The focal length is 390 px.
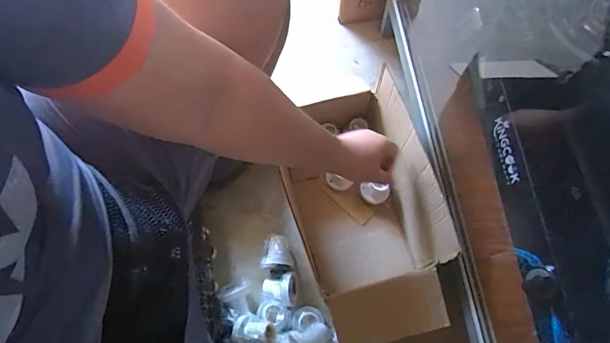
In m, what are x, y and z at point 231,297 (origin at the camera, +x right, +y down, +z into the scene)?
(-0.127, 0.217, 0.678)

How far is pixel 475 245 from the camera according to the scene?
0.61 meters

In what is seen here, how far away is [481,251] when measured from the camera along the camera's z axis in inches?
23.91

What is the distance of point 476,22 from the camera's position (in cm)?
91.6

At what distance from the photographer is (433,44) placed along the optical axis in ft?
3.17

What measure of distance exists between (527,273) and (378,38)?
1.918ft

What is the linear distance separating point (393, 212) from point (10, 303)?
617 mm

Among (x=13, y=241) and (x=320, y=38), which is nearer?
(x=13, y=241)

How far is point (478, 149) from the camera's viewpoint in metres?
0.66

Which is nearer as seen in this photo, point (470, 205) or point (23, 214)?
point (23, 214)

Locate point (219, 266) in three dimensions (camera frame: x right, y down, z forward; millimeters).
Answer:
(-163, 182, 750)

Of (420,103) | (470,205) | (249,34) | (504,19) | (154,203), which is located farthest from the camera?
(504,19)

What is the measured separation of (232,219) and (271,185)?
9.8 centimetres

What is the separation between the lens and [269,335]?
0.63 meters

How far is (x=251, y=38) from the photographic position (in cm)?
42.3

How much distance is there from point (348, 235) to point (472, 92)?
33.5cm

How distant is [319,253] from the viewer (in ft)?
2.45

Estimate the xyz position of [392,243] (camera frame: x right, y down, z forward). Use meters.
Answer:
(0.161, 0.131, 0.720)

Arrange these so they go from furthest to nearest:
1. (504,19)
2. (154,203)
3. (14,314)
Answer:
(504,19) > (154,203) > (14,314)

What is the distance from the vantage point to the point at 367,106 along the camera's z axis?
2.414 feet

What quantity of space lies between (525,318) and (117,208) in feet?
1.82

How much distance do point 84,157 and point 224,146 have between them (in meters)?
0.13
